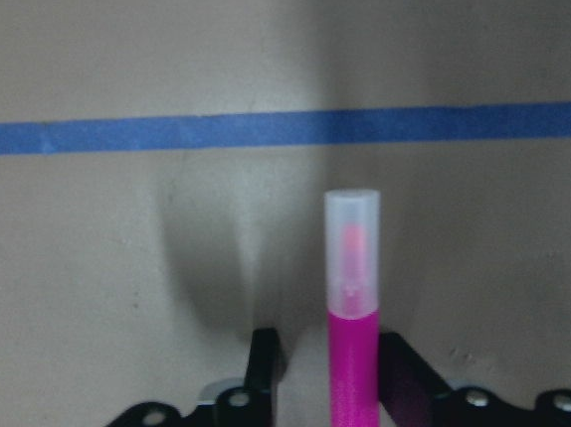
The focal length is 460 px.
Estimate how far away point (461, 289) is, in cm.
14.5
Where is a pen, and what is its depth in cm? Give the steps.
Position in the image: (352, 211)
Edges: (327, 308), (378, 308)
Span in pixels = 378 − 327 = 51 px
Physical span ≈ 1.5 cm
Distance = focal length × physical span ÷ span in pixels = 460 × 1.5 ÷ 51 = 13.5 cm
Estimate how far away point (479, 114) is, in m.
0.134
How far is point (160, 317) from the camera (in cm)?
15.4
